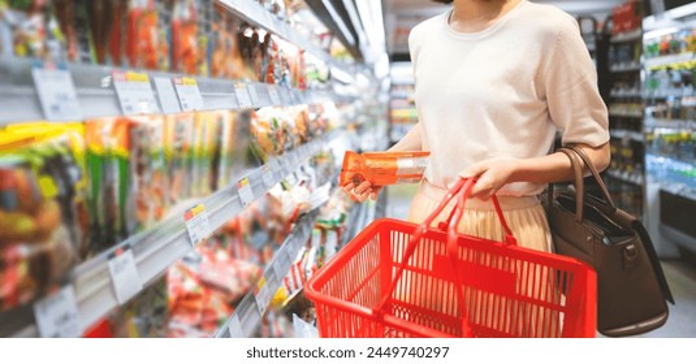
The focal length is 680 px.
Input: Does the camera see the snack package at (107, 181) at a greater distance than the surface at (394, 172)?
Output: No
Input: How far off is the beige skirt from whoever took this picture? A rough figure will do.
Output: About 128 centimetres
Input: Which is closer to where the photo was taken from, the white price tag at (56, 92) or the brown leather handbag?
Output: The white price tag
